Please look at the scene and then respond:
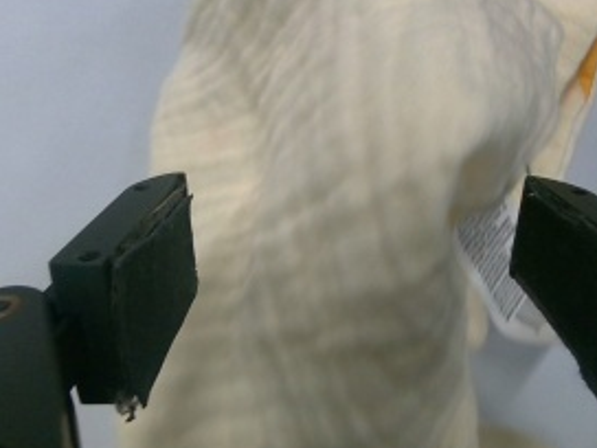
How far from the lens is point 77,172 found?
0.542ft

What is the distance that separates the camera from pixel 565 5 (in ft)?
0.553

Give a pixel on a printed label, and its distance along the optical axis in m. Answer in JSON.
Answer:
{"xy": [492, 253], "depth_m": 0.144}

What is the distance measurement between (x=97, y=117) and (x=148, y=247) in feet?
0.349

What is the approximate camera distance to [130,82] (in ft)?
0.570

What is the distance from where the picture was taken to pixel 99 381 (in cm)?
7.6

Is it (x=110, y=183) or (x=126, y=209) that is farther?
(x=110, y=183)

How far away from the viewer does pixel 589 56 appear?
0.545 ft

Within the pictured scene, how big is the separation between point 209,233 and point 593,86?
0.144 meters

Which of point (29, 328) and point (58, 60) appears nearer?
point (29, 328)

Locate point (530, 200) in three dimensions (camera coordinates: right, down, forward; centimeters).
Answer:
(4.8, -0.5, 9.6)

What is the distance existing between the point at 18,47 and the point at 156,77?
53mm

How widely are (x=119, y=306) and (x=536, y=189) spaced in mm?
82

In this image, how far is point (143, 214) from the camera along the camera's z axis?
87 millimetres

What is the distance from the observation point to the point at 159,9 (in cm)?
18.2

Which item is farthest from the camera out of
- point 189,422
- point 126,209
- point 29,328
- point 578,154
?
point 578,154

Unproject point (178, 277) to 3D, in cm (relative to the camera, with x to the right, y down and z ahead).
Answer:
(-2.4, 1.1, 9.8)

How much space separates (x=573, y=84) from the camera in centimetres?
16.4
